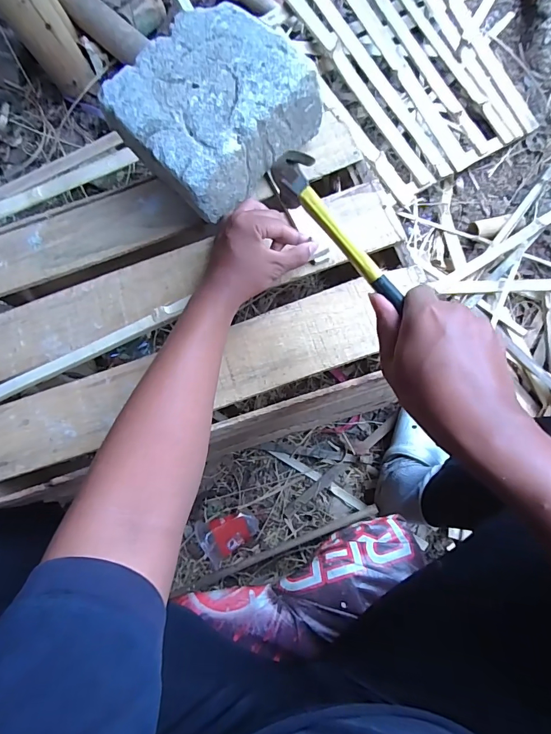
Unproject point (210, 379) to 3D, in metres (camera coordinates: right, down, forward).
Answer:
(-0.064, 0.012, 0.390)

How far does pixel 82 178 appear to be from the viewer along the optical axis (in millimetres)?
797

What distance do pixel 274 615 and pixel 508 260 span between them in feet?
2.387

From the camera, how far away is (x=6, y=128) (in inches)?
36.25

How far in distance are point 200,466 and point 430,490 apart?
1.302 ft

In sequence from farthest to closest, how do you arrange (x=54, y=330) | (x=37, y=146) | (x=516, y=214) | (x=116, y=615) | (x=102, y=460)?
(x=37, y=146) → (x=516, y=214) → (x=54, y=330) → (x=102, y=460) → (x=116, y=615)

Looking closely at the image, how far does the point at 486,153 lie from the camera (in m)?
0.829

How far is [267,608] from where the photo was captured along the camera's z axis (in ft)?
1.664

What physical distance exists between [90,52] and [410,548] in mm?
1164

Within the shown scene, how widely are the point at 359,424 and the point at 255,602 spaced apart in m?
0.382

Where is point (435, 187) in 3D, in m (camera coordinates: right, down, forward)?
(0.337, -0.378, 0.850)

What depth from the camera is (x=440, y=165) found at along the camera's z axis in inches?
32.55

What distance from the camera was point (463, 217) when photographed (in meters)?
0.843

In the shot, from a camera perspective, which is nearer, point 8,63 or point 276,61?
point 276,61

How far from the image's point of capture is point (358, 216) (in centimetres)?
49.3

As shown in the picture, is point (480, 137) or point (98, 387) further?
point (480, 137)

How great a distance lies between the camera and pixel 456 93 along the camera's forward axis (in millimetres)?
849

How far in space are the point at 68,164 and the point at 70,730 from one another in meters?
0.893

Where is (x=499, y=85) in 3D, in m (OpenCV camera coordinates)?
(0.462, -0.583, 0.839)

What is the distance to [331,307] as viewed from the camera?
1.549 ft

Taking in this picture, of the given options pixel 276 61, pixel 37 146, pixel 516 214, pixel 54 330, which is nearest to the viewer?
pixel 276 61

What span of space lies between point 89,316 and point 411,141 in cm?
74.2
